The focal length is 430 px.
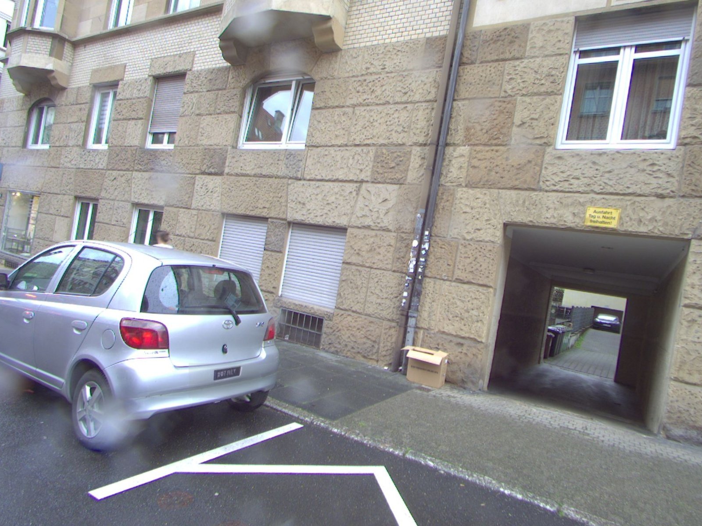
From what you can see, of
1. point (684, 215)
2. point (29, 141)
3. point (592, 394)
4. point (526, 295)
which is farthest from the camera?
point (29, 141)

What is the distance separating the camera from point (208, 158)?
32.1 ft

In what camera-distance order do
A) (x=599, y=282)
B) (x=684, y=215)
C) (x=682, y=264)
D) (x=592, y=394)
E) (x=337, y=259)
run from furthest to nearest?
(x=599, y=282), (x=592, y=394), (x=337, y=259), (x=682, y=264), (x=684, y=215)

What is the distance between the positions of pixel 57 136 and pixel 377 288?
482 inches

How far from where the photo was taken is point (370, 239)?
23.9ft

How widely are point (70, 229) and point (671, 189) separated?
1433 cm

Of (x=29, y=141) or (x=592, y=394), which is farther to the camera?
(x=29, y=141)

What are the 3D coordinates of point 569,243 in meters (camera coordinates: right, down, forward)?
(3.64, -0.30, 7.04)

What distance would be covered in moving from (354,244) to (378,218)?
1.99 ft

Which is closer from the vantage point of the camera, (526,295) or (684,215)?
(684,215)

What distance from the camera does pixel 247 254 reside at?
903 centimetres

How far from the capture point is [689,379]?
4762mm

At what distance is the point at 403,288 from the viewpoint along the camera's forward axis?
22.5 feet

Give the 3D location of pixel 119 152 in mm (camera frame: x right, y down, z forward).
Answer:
(-6085, -2802, 11792)

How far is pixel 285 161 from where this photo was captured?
8.53 m

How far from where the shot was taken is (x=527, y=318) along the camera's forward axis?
37.3 feet

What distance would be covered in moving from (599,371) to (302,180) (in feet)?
41.1

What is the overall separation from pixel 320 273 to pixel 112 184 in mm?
7247

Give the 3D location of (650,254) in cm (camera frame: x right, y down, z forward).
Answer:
(470, -14, 657)

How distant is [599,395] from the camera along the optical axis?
9.71 metres

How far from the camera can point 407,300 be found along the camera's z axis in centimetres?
660

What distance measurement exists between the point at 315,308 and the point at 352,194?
2057 millimetres

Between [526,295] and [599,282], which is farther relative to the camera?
[599,282]
